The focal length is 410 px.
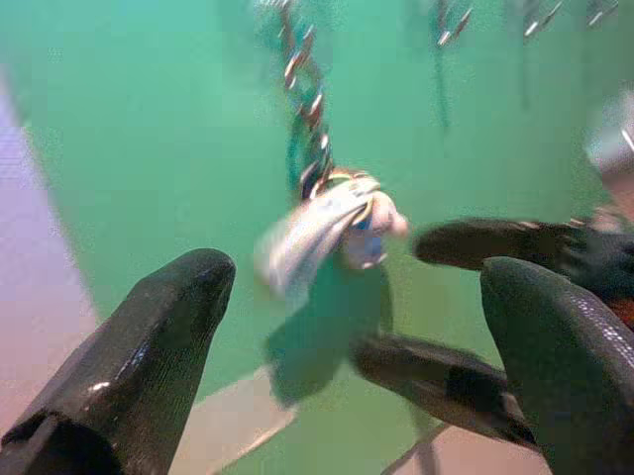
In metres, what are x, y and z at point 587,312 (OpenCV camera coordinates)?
(0.045, 0.013, 0.068)

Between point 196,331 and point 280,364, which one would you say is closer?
point 196,331

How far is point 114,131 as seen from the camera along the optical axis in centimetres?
12.3

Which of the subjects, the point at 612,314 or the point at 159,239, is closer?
the point at 612,314

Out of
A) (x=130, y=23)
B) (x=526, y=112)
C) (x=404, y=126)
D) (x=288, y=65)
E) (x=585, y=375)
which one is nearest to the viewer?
(x=585, y=375)

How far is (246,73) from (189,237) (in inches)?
2.43

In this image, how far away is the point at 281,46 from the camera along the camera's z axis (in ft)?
0.489

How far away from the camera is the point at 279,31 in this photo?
0.483ft

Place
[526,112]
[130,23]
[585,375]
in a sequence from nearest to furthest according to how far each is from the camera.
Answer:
[585,375], [130,23], [526,112]

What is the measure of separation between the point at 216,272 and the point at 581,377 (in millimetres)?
72

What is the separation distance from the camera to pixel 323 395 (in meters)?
0.208

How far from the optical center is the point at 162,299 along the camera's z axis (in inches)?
2.75

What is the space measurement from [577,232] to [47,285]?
7.30 inches

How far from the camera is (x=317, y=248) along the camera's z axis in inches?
6.47

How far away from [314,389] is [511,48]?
22.3 cm

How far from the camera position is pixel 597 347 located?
0.063m

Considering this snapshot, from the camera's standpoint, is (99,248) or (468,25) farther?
(468,25)

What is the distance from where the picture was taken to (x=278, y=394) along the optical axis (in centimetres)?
18.9

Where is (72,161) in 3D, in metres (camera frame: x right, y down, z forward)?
(-0.074, -0.022, 0.119)

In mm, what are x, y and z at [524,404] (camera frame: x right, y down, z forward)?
(42, 34, 82)

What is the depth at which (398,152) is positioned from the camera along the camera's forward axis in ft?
0.648

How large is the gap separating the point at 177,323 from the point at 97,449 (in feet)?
0.072

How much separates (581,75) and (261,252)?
0.278 metres
